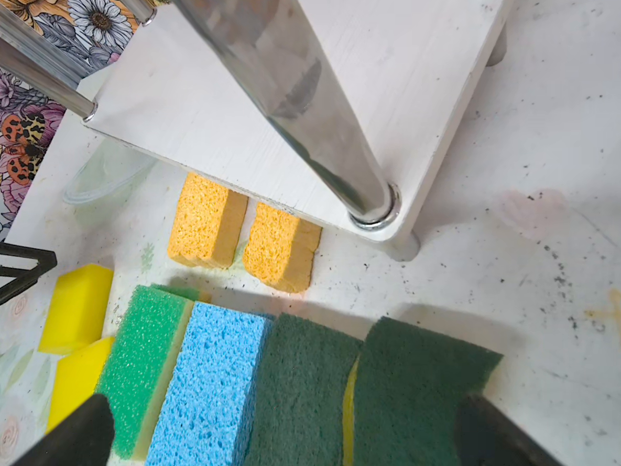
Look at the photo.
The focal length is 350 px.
Suppose the yellow sponge near column 75, row 319 gets nudged to the left in the picture; would it end up more centred?
no
From the wrist camera's view, on which side of the gripper, right or left, could another object sit without sharing the yellow sponge near column 75, row 319's side?
right
Dragging a cursor across the photo from the right edge to the left edge, which would it pass first, the blue sponge near column 204, row 422 or the green-topped sponge near column 421, row 369?
the green-topped sponge
In 'the blue sponge near column 204, row 422 is ___ the camera than the yellow sponge near column 75, row 319', which phrase, farther from or closer to, would make the sentence wrong?
farther from
Were the green-topped sponge near column 421, row 369 exchanged with an item placed at the very middle of the picture, in which direction, left or right, would the item be carried?
right
